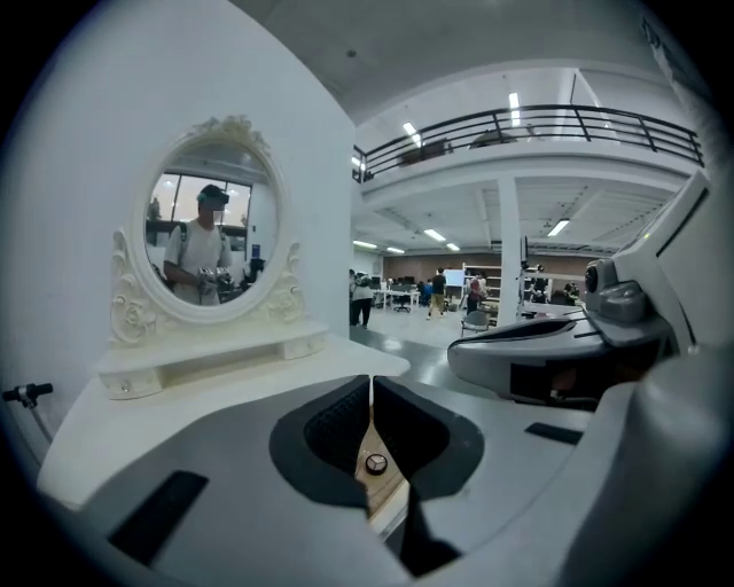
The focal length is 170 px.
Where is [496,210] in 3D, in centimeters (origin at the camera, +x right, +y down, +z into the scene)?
(265.5, -168.5, 291.3)

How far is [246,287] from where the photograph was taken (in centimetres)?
52.7

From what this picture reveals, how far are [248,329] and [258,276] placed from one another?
19.0 cm

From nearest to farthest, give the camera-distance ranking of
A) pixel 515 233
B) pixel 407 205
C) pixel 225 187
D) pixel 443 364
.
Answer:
pixel 225 187, pixel 515 233, pixel 443 364, pixel 407 205

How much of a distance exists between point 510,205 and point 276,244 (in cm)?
242.0

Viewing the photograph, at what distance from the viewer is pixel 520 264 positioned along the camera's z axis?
161.5 centimetres

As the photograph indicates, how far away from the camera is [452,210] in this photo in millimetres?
3271

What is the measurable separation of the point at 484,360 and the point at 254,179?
0.776m

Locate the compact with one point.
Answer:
(376, 463)

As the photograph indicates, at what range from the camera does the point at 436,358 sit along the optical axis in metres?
2.337

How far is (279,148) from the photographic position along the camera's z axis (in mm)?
517

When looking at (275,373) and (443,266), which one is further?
(443,266)

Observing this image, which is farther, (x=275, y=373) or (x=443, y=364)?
(x=443, y=364)

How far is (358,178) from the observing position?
306.8cm

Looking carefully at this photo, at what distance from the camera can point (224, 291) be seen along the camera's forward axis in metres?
0.472

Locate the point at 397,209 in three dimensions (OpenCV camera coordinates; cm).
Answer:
(64.6, -182.0, 357.9)

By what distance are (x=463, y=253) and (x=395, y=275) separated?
2.255 m

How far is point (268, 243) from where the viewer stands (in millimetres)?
580
